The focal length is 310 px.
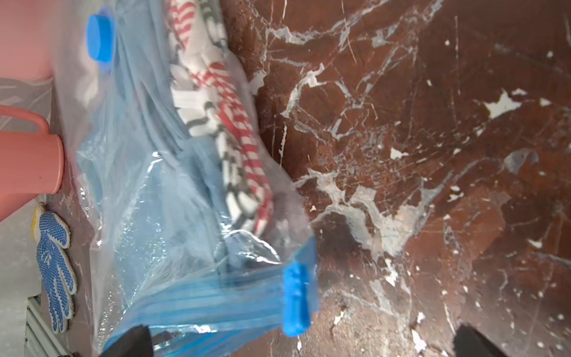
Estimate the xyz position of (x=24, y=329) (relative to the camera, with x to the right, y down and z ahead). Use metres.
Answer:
(-0.524, 0.282, 0.667)

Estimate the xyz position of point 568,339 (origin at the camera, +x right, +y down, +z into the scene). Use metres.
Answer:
(0.109, 0.057, 0.118)

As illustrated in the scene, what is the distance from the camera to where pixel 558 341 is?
120 mm

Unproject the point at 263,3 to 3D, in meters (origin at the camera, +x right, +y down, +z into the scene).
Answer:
(-0.016, -0.120, 0.226)

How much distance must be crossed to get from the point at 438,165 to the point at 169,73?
186 millimetres

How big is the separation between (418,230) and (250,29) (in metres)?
0.18

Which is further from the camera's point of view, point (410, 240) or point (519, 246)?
point (410, 240)

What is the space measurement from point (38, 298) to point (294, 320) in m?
0.74

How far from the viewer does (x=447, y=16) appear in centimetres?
14.4

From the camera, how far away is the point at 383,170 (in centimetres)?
16.6

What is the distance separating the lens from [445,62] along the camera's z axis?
145 millimetres

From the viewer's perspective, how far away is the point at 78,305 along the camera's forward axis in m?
0.47

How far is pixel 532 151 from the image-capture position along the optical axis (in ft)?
0.41

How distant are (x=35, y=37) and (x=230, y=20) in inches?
16.33

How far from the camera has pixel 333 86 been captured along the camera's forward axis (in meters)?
0.19

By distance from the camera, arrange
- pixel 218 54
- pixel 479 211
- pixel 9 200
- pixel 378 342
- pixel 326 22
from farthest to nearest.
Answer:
pixel 9 200 → pixel 218 54 → pixel 326 22 → pixel 378 342 → pixel 479 211

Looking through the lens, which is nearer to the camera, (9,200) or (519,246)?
(519,246)

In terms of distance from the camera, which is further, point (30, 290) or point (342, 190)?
point (30, 290)

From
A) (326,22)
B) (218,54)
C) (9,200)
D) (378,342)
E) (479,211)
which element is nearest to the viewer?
(479,211)

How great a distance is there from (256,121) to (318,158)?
61 mm

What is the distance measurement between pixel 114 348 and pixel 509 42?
17.6cm

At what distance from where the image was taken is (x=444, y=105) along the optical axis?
146 mm

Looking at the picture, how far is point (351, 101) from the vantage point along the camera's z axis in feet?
0.59
